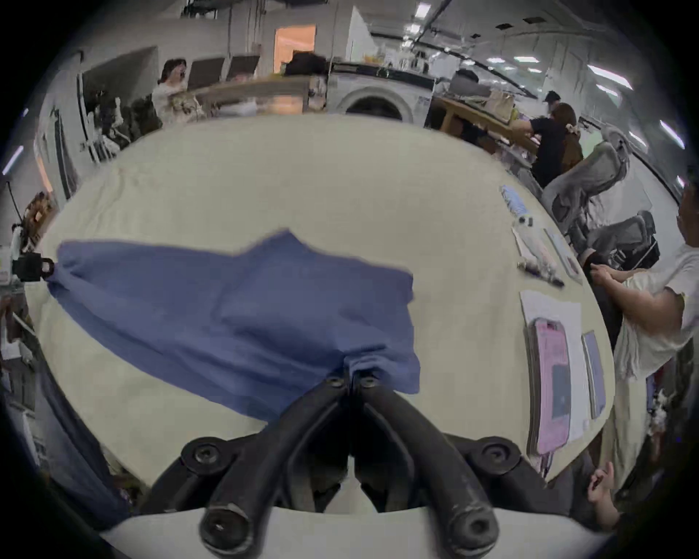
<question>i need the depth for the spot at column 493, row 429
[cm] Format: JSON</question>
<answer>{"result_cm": 11.4}</answer>
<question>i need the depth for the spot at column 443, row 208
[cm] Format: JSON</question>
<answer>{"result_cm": 25.2}</answer>
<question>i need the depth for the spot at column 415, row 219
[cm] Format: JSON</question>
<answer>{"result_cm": 22.6}</answer>
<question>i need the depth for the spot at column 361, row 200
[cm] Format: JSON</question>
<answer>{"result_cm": 22.6}</answer>
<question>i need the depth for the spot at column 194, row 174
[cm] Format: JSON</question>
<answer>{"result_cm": 21.4}</answer>
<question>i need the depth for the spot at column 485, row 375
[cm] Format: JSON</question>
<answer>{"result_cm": 14.0}</answer>
